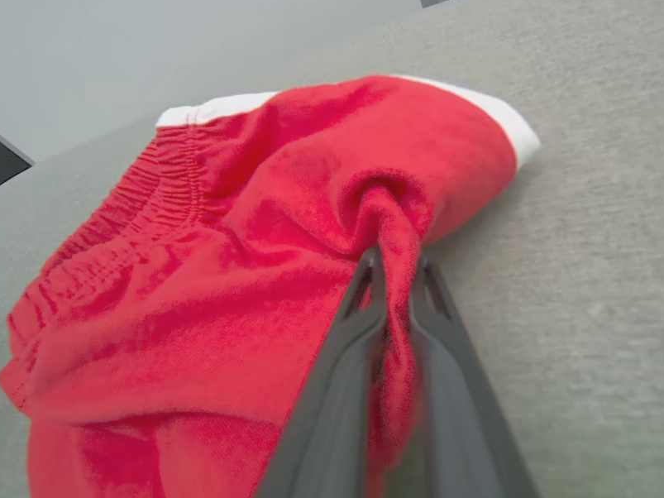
(1) So how far away from us is the point at column 58, row 141 in this picture, in cm? Roughly is fine. Use a full sentence.
Solution: The range from the camera to the point at column 58, row 141 is 93 centimeters.
(2) How far from the point at column 105, row 170 is the point at column 599, row 179, in cm? Roughly is fine. Use a full sentence.
Solution: The actual distance between the point at column 599, row 179 and the point at column 105, row 170 is close to 35 centimeters.
(3) Say whether the point at column 178, row 464 is located less than 30 centimeters from the camera that shot this. (yes/no)
Solution: yes
(4) distance camera the point at column 584, row 314
Answer in cm. Roughly is fine. Use a full sentence.
Solution: Looking through the camera, the point at column 584, row 314 is about 9 centimeters away.
